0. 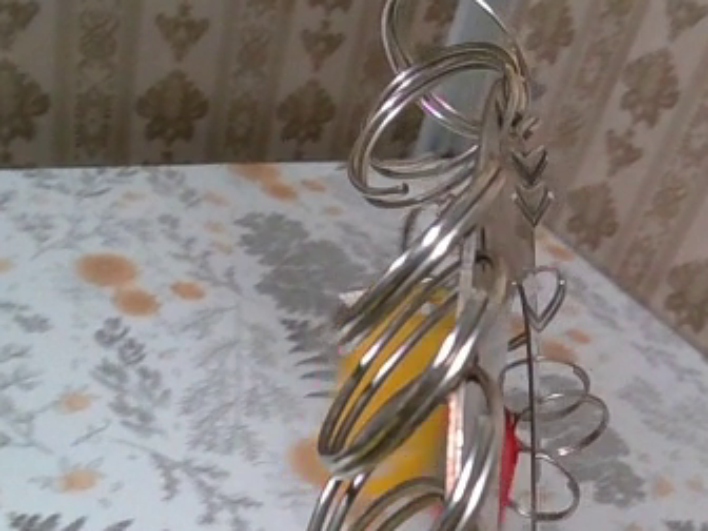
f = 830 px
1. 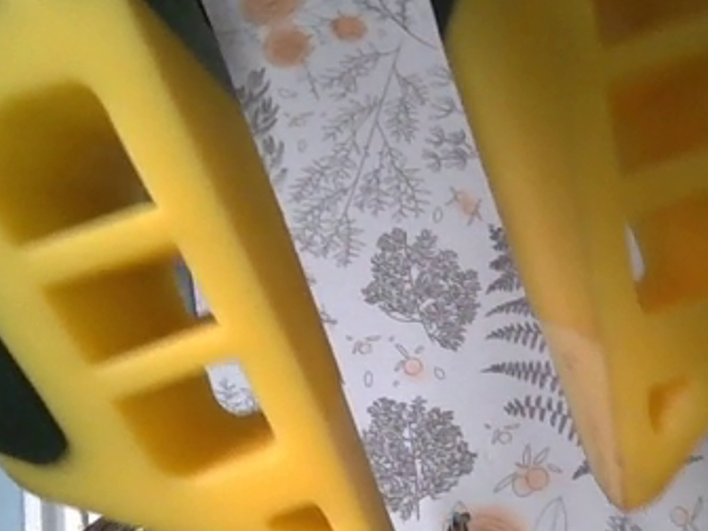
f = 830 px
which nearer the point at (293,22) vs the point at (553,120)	the point at (553,120)
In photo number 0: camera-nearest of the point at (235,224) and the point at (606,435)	the point at (606,435)
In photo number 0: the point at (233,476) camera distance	44.4 cm
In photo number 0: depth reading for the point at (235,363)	52.7 cm
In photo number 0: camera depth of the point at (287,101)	85.7 cm
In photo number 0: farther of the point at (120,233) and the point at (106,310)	the point at (120,233)
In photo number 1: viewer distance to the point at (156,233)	6.5 cm
